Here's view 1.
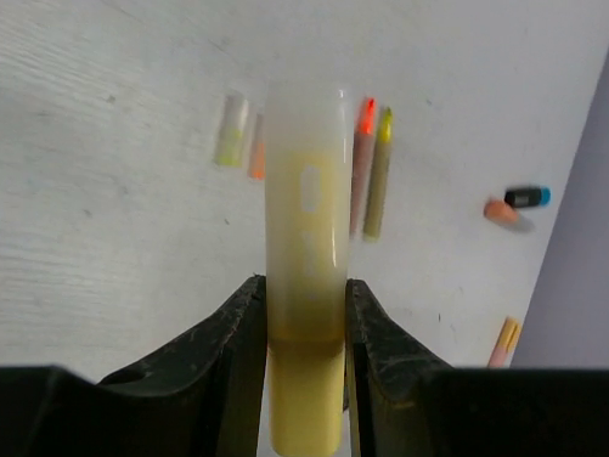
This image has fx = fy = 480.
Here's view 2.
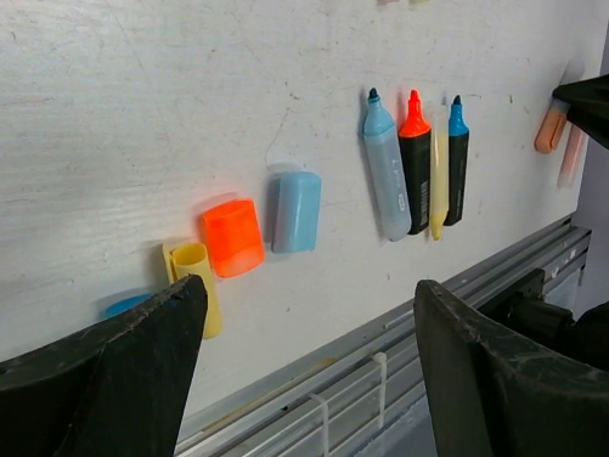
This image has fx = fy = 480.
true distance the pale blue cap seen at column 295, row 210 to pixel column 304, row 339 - 9.3 centimeters
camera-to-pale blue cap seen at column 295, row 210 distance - 24.1 centimeters
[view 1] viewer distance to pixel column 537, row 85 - 55.2 centimeters
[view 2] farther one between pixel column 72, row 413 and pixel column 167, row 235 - pixel column 167, row 235
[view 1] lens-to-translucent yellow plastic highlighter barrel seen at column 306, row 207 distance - 12.8 centimeters
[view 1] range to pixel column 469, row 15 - 41.9 centimeters
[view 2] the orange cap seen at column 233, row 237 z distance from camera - 22.1 centimeters
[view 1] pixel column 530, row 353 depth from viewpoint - 74.5 centimeters
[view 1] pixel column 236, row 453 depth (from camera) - 9.0 centimeters
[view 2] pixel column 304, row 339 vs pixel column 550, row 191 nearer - pixel column 304, row 339
